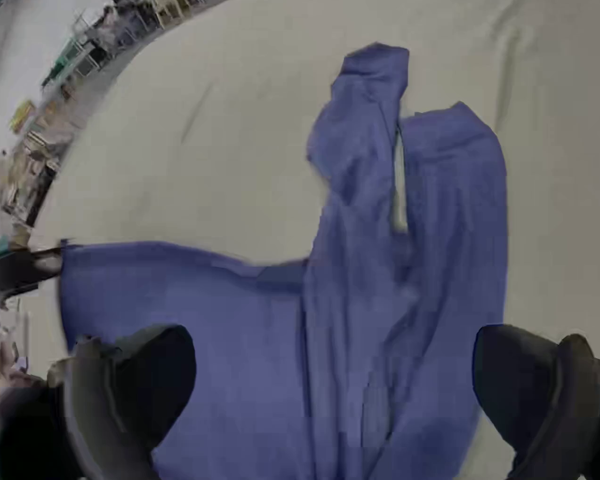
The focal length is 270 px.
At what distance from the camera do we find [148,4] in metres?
3.287

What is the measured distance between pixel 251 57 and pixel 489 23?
44.6 cm

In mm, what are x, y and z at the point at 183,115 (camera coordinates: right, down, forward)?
(-232, -231, 451)

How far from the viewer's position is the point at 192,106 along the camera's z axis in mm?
449

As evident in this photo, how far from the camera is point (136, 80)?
2.499ft

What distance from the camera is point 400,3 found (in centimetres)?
34.9

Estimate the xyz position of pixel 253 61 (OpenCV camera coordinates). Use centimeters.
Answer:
(-9.7, -33.2, 42.9)

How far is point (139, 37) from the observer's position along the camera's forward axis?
4122mm

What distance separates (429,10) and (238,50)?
0.405m

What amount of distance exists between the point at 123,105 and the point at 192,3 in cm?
520.4

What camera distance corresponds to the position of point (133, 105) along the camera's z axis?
63.3cm

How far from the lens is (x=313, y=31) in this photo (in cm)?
40.1

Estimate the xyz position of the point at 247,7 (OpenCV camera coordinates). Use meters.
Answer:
(-0.196, -0.734, 0.633)

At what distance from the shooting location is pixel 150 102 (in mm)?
569

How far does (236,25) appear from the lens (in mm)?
579
